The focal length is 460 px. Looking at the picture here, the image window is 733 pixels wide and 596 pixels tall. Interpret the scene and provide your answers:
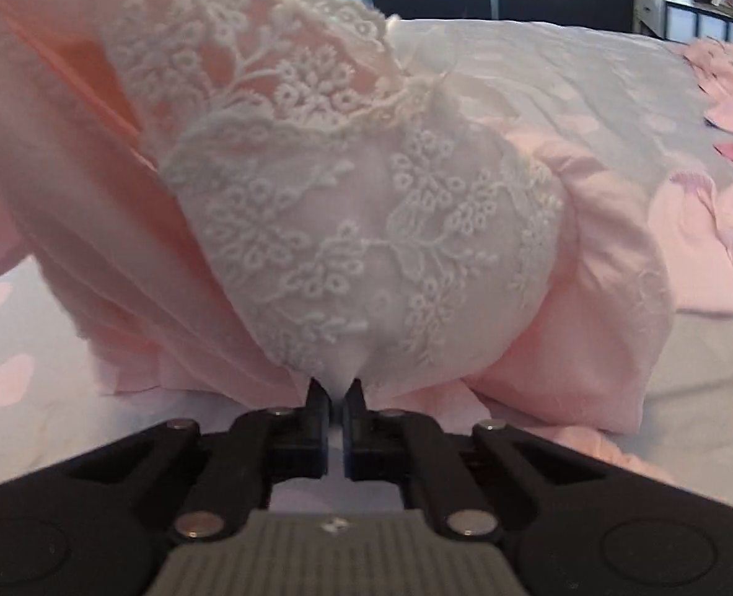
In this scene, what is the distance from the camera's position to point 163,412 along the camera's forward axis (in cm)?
32.2

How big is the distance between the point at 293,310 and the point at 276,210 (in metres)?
0.024

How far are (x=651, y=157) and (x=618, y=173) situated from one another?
0.095m

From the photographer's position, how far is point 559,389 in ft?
0.778

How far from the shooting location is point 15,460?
291 mm

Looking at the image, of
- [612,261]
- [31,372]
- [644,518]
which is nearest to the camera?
[644,518]

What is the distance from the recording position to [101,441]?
0.304m

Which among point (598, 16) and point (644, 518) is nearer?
point (644, 518)

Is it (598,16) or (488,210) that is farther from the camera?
(598,16)

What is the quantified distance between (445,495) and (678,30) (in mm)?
1804

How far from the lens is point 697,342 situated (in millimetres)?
315

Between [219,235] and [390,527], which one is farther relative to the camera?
[219,235]

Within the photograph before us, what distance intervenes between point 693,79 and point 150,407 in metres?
1.229

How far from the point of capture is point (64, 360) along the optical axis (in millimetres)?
369

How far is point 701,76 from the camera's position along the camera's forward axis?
808 mm

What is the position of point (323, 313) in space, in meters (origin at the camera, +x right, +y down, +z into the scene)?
(-0.010, 0.004, 0.108)

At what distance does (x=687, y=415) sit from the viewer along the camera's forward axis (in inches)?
10.68

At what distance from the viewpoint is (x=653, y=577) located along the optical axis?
1.66 inches

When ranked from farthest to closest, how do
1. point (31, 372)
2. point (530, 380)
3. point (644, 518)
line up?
1. point (31, 372)
2. point (530, 380)
3. point (644, 518)

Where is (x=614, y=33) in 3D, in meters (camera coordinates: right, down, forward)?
(0.808, -0.825, 1.151)

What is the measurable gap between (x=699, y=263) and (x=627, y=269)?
0.277 meters

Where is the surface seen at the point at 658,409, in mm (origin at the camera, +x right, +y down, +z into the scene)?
(211, 82, 281)

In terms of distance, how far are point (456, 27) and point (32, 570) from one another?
1.499 metres
